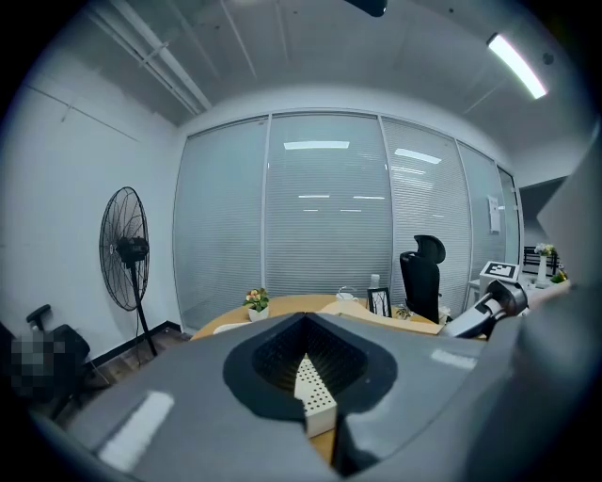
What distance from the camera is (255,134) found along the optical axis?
1107mm

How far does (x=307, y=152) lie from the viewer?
1.071 m

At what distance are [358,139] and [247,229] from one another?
1.236m

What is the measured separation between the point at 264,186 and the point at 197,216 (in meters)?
0.728

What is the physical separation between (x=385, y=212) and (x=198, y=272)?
174.9 centimetres

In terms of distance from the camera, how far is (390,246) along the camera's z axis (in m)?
1.029

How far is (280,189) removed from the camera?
1.093m

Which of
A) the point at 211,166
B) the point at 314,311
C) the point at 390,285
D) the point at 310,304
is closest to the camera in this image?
the point at 314,311

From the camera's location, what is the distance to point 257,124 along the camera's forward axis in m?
1.105

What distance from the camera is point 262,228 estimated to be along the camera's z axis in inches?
43.42

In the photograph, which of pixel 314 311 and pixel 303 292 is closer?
pixel 314 311

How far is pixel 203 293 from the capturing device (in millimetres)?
1169

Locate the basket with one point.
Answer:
[310,381]

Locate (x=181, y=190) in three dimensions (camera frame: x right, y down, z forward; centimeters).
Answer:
(-127.9, -57.0, 118.4)

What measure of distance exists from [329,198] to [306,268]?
0.580 meters

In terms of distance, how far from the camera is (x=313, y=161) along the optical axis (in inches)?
42.04

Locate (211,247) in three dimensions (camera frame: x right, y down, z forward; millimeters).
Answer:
(-816, 26, 1153)
